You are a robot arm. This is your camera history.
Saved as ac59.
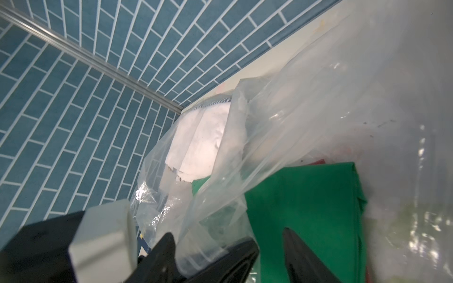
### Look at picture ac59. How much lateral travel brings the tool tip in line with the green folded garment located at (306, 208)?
Right by 3.8 in.

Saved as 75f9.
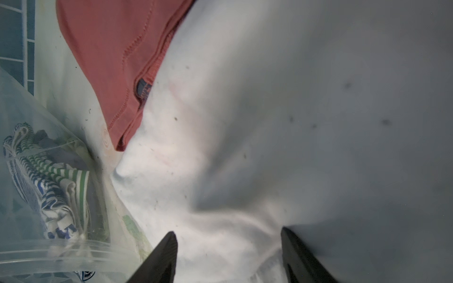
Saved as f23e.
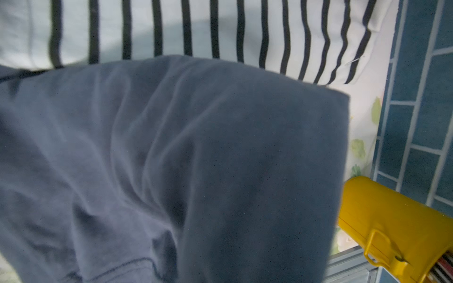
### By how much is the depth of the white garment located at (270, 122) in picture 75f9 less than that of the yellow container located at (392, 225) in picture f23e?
4.3 in.

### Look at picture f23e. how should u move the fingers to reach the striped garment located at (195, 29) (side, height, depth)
Left by 1.0 in / up by 4.3 in / forward by 3.5 in.

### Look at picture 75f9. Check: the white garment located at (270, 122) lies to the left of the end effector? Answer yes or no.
No.

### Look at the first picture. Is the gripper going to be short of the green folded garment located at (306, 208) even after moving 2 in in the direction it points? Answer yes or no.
Yes.

